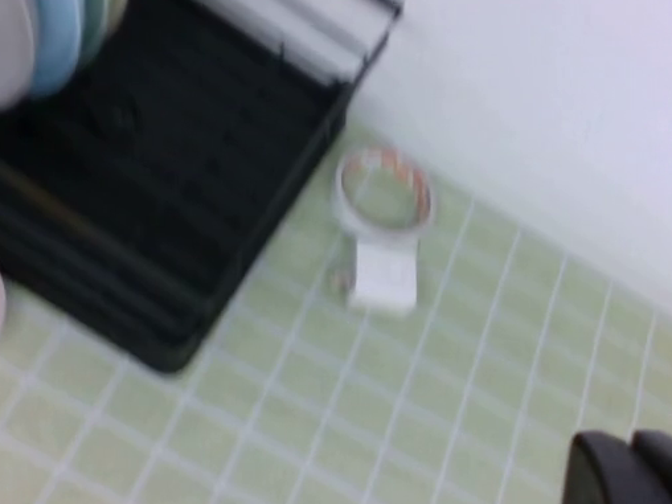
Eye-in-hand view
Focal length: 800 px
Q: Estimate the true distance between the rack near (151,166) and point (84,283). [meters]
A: Around 0.123 meters
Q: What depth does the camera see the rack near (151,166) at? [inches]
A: Around 24.4 inches
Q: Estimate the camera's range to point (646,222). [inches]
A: Around 27.6 inches
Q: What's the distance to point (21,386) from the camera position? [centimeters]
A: Around 52.3 centimeters
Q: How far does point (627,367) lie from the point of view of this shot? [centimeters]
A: Around 71.7 centimeters
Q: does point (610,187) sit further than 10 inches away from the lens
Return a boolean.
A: True
